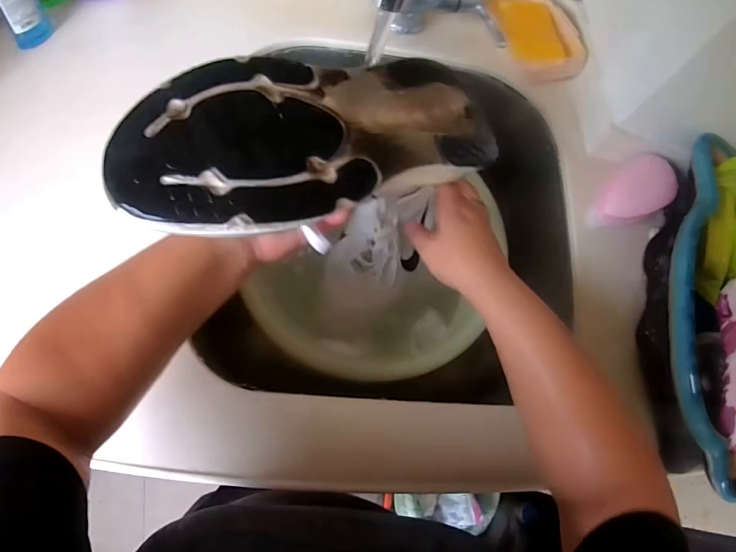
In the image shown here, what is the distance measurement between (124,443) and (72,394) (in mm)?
131

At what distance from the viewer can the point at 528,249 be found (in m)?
0.56

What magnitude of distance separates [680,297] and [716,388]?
0.354 feet

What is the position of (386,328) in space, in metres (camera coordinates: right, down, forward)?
(0.021, 0.060, 0.549)

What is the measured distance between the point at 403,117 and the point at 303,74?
0.07m

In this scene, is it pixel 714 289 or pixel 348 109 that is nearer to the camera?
pixel 348 109

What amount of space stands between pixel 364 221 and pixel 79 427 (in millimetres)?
369

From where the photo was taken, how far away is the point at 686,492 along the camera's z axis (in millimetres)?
491

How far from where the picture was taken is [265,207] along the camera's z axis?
9.25 inches

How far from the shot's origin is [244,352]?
532mm

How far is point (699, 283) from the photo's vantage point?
0.44m

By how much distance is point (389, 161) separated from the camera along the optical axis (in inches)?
10.90

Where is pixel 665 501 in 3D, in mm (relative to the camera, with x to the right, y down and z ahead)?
(206, 145, 252)

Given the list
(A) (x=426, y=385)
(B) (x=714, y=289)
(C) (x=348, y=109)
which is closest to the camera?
(C) (x=348, y=109)

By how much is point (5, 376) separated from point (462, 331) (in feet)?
1.53

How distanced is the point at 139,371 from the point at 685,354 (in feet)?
1.42

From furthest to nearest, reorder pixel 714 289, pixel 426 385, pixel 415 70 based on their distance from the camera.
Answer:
pixel 426 385 > pixel 714 289 > pixel 415 70

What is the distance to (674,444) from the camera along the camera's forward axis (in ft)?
1.30

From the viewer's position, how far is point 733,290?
0.38 meters

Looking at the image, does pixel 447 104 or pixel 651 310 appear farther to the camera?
pixel 651 310

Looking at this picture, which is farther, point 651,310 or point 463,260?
point 651,310

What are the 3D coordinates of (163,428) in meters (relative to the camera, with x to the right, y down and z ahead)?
(-0.169, 0.123, 0.356)

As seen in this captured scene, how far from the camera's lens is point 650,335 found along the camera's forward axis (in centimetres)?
43.1
